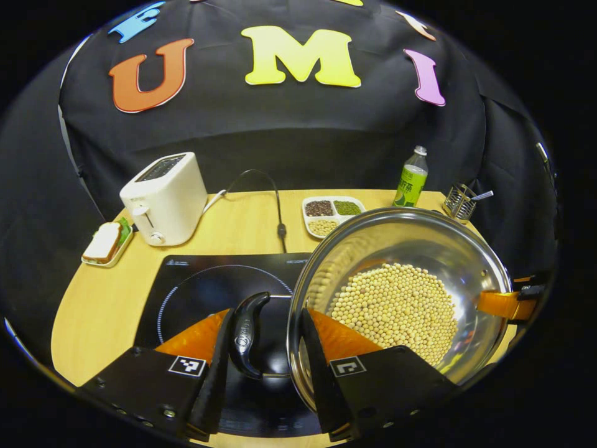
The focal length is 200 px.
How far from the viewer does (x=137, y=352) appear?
0.049m

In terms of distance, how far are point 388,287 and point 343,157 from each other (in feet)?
1.638

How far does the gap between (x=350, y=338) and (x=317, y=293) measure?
0.080 m

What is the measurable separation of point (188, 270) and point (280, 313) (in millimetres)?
163

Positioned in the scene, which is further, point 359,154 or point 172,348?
point 359,154

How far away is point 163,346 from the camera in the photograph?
68 mm

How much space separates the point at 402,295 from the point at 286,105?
0.549 meters

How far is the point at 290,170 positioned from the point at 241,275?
42.5 centimetres

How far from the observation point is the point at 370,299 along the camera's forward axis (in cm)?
19.4

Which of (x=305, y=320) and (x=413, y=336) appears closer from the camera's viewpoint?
(x=305, y=320)

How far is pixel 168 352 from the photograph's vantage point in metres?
0.064

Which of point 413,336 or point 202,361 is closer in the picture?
point 202,361

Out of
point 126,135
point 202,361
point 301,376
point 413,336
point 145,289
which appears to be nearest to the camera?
point 202,361

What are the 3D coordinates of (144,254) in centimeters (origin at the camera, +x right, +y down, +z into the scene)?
(-33.0, 7.4, 33.2)

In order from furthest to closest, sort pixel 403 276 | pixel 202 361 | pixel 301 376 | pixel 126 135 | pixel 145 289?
pixel 126 135 → pixel 145 289 → pixel 403 276 → pixel 301 376 → pixel 202 361

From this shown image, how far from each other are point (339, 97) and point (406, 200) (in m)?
0.371

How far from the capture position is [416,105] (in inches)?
18.60

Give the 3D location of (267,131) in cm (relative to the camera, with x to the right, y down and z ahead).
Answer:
(-7.9, -29.5, 49.9)

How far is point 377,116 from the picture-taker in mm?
501

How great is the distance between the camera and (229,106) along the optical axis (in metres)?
0.429

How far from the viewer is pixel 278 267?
0.947 ft

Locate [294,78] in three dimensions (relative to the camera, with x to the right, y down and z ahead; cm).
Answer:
(0.6, -44.9, 40.1)

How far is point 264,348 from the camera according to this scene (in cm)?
18.1
